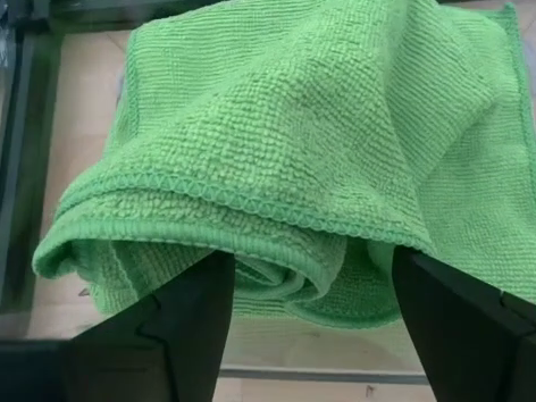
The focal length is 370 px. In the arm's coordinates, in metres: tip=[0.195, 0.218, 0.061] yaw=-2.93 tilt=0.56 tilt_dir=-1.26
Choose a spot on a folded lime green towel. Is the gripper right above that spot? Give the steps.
Folded lime green towel: at (312, 152)
Spot straight below the gripper: (316, 265)
Error right in the image ~ -0.001 m
Error up in the image ~ 0.027 m
Image right, in the arm's axes = (cos(yaw), sin(yaw)) = (cos(-2.93), sin(-2.93)) = (-0.978, -0.210)
Image up, in the arm's axes = (-sin(yaw), cos(yaw)) = (0.210, -0.978)
Move = error right * image right + error up * image up = -0.001 * (-0.978, -0.210) + 0.027 * (0.210, -0.978) = (0.007, -0.026) m
New position = tip + move = (0.195, 0.218) + (0.007, -0.026) = (0.202, 0.192) m
Length of the move = sqrt(0.007**2 + (-0.026)**2) = 0.027 m
Lined up (within 0.02 m)? 0.027 >= 0.02, so no
